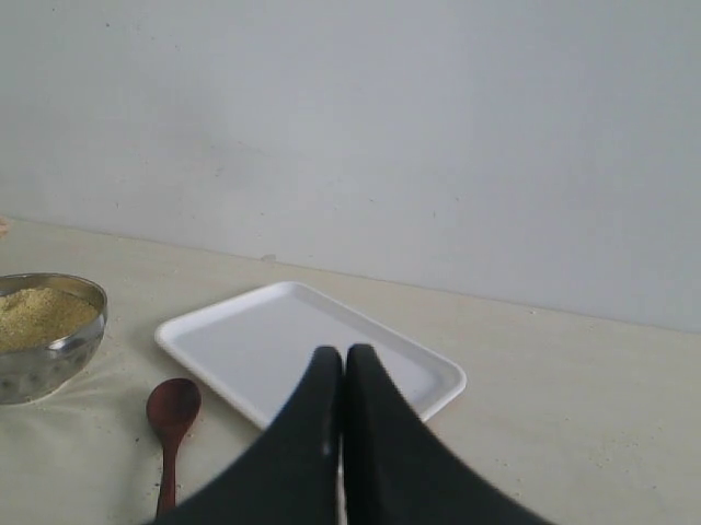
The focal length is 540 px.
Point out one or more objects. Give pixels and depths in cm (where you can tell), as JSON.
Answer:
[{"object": "tray", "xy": [253, 334], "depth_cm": 55.7}, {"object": "spoon", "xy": [171, 420], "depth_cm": 41.6}, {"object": "metal bowl", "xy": [44, 340]}]

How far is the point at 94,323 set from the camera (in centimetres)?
43.0

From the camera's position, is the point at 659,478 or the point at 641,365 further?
the point at 641,365

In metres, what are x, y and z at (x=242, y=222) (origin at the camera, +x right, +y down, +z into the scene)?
(-0.140, -0.023, 0.717)

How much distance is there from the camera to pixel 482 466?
1.368 feet

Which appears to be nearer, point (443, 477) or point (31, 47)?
point (443, 477)

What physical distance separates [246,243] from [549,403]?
419mm

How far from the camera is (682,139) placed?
1.878 ft

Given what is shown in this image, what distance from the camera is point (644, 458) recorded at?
0.444m

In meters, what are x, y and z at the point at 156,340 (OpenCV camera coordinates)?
(-0.183, 0.096, 0.518)

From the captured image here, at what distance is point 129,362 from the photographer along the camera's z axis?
495 millimetres

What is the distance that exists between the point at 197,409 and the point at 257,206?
32.4 cm

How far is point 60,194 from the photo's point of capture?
0.756 metres

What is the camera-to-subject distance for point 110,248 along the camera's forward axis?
2.367 ft

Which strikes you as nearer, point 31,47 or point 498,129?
point 498,129

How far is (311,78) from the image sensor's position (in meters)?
0.625

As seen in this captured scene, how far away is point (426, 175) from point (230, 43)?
275mm

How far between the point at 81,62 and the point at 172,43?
0.127 metres
